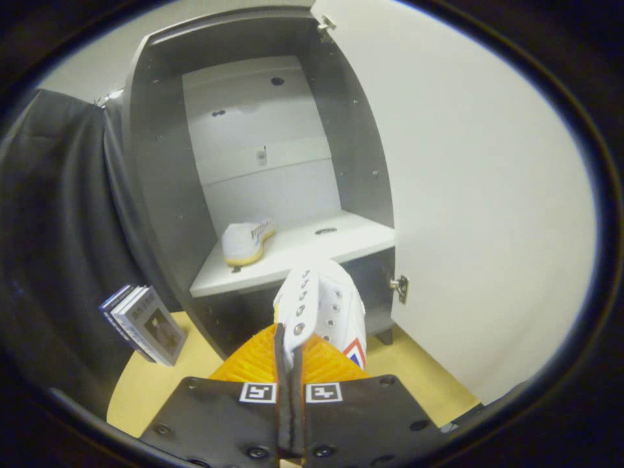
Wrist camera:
(1) Now determine: the spot at pixel (242, 190) or the spot at pixel (398, 201), which is farther from the camera?
1. the spot at pixel (242, 190) 2. the spot at pixel (398, 201)
Solution: 1.
(2) Judge whether the spot at pixel (232, 310) lies more than 40 inches away from the camera.
1. No 2. Yes
Solution: 1.
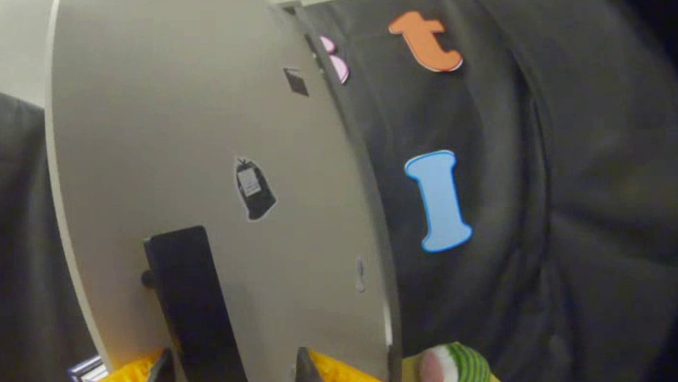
(3) Judge whether the spot at pixel (324, 28) lies more than 20 inches away from the camera.
1. Yes 2. No
Solution: 1.
